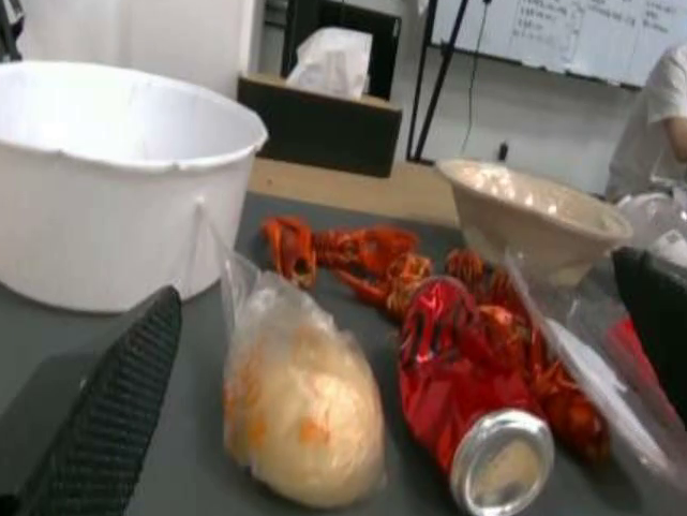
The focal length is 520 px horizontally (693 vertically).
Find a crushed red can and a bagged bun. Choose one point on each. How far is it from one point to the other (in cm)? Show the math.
Crushed red can: at (467, 408), depth ≈ 28.6 cm
Bagged bun: at (303, 398), depth ≈ 25.8 cm
Gap across the image ≈ 8.8 cm
Depth gap = 28.6 − 25.8 = 2.8 cm
Straight-line distance = √(gap across the image² + depth gap²) = √(8.8² + 2.8²) = 9.2 cm
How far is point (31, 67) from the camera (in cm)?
44.1
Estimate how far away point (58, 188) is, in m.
0.311
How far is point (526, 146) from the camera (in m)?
2.724
